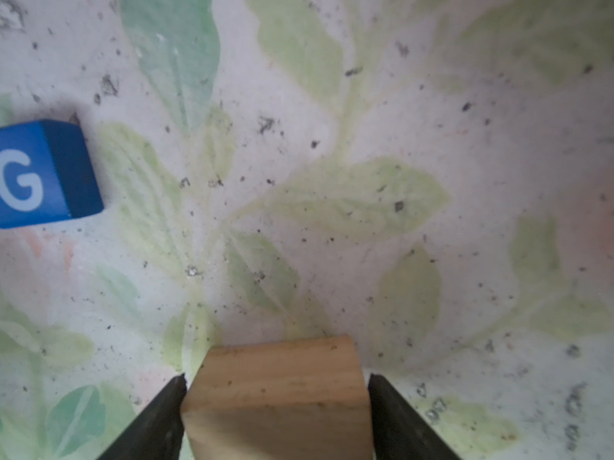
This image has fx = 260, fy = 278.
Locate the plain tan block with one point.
column 277, row 394

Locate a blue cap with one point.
Not in view

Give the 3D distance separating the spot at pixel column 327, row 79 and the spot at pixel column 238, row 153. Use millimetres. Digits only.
36

